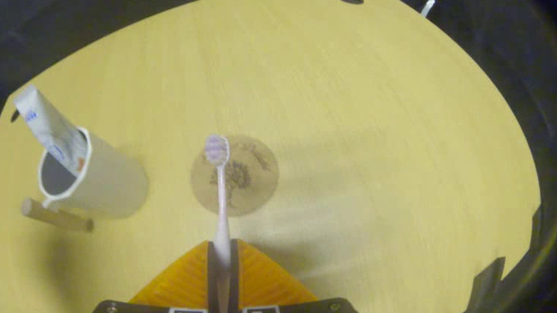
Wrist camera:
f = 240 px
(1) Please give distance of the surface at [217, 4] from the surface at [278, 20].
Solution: roughly 17.3cm
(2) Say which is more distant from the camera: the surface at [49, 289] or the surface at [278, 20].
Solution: the surface at [278, 20]
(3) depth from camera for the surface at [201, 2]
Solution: roughly 42.9cm
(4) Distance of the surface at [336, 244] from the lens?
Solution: roughly 21.0cm
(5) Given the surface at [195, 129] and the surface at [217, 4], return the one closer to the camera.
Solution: the surface at [195, 129]
